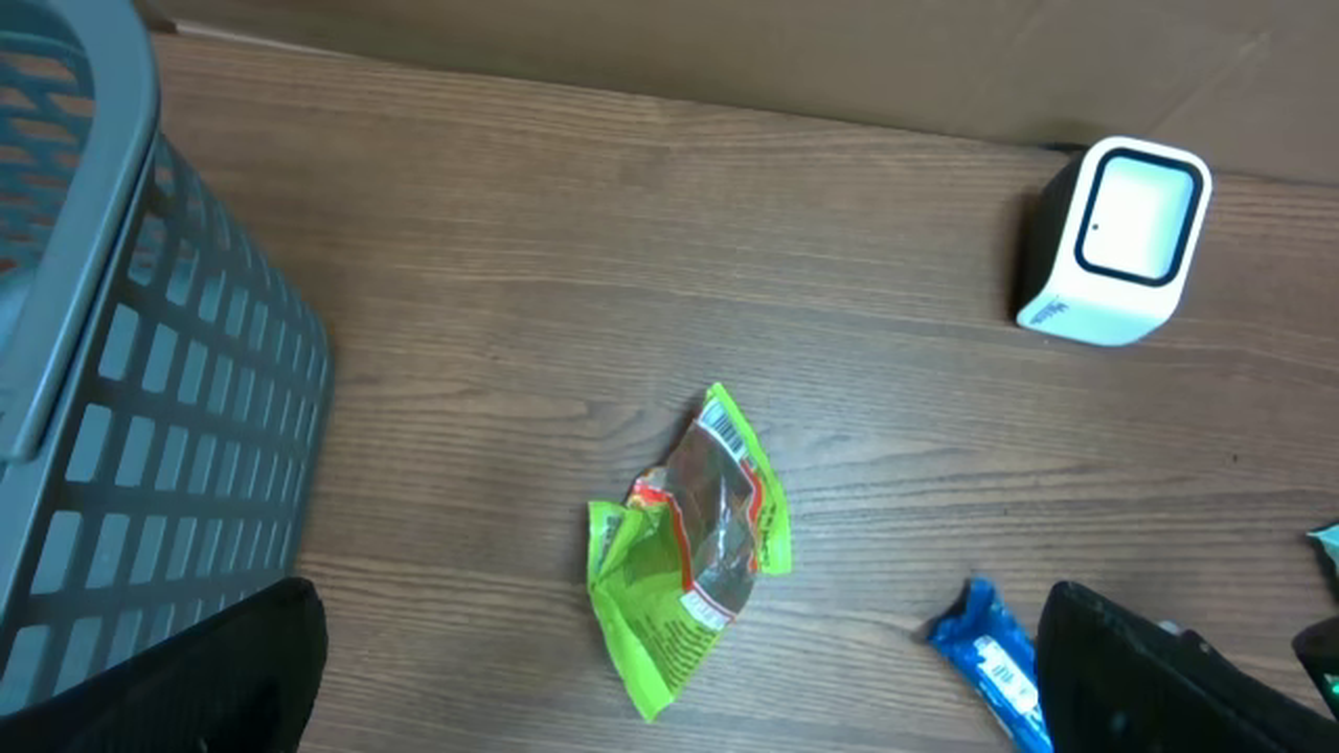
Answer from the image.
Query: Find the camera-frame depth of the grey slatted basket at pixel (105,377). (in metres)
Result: ~0.241m
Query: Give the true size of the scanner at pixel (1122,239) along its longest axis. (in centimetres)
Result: ~14.2cm
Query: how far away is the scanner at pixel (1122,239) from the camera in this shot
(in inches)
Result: ~17.9in
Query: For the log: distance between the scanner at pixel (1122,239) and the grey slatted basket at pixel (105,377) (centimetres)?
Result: ~55.9cm
